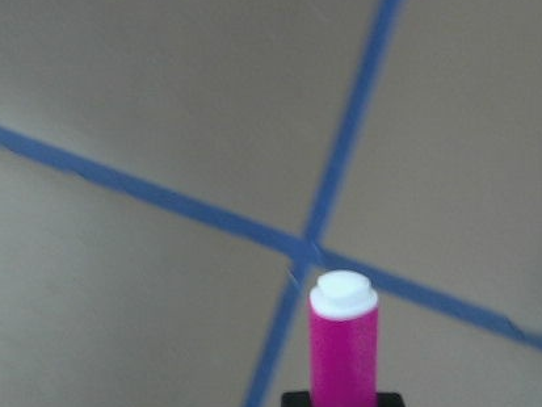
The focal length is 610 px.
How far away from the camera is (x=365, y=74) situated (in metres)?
0.281

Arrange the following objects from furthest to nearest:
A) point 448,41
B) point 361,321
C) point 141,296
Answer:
point 141,296 → point 448,41 → point 361,321

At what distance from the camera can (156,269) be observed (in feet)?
0.969

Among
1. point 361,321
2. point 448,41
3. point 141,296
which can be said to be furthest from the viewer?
point 141,296

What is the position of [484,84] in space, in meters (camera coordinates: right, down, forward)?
(0.098, -0.055, 0.278)

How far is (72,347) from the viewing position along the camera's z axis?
0.301 metres

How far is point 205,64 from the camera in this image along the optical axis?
28.5cm

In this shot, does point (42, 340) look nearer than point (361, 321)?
No

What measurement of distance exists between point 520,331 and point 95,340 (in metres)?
0.205

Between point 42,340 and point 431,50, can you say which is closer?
point 431,50

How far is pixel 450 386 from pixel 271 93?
0.540 ft

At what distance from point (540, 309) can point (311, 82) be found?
0.153m

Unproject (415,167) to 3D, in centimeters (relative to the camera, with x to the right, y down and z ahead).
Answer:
(6.7, -1.7, 28.3)

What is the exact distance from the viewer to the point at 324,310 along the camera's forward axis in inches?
5.16

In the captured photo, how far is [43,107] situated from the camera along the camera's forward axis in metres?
0.292

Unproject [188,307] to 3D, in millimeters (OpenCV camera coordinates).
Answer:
(-40, 50, 296)

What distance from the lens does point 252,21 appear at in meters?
0.281

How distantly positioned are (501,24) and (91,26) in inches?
7.40

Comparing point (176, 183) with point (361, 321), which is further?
point (176, 183)

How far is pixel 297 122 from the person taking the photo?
28.5cm

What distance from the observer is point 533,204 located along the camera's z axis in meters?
0.281

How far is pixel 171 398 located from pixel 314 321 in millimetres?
190

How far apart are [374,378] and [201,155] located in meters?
0.172
